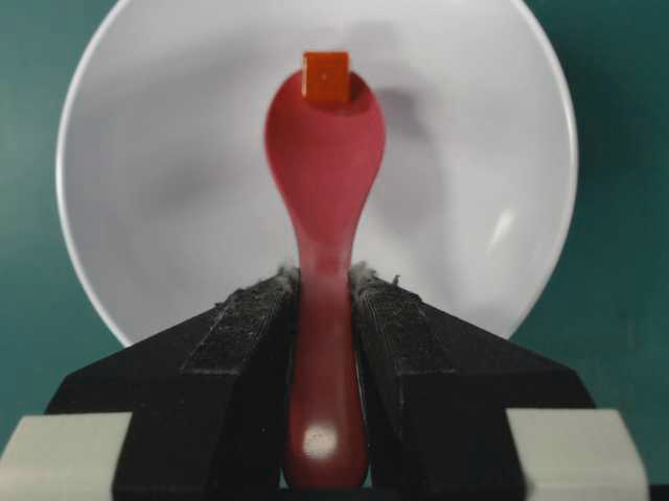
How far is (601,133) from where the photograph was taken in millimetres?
258

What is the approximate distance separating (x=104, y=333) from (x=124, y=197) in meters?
0.074

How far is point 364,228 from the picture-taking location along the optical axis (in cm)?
25.3

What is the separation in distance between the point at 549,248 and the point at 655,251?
8.7cm

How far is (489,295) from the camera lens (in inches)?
8.06

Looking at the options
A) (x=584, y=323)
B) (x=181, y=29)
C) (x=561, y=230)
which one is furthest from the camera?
(x=584, y=323)

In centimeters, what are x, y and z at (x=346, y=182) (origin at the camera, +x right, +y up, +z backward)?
(0.4, 1.9, -17.1)

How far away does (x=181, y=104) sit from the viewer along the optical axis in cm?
23.8

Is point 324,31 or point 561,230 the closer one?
point 561,230

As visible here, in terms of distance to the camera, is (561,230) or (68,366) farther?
(68,366)

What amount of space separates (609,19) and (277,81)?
13.0cm

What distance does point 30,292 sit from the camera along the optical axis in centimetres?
27.7

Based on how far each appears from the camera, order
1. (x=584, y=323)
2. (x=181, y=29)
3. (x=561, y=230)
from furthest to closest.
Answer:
(x=584, y=323) > (x=181, y=29) > (x=561, y=230)

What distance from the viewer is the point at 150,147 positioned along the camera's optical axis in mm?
233

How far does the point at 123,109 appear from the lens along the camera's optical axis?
0.726 feet

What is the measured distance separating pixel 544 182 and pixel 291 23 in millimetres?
105

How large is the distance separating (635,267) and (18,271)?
24.4cm

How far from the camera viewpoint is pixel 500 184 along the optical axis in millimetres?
223

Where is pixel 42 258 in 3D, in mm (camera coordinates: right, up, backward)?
(-118, 0, -278)

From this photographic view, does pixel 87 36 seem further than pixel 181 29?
Yes

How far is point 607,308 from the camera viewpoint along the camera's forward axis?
25.5 cm

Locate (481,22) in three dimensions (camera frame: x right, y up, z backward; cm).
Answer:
(4.6, 7.3, -21.0)

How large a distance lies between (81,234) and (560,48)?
0.188m
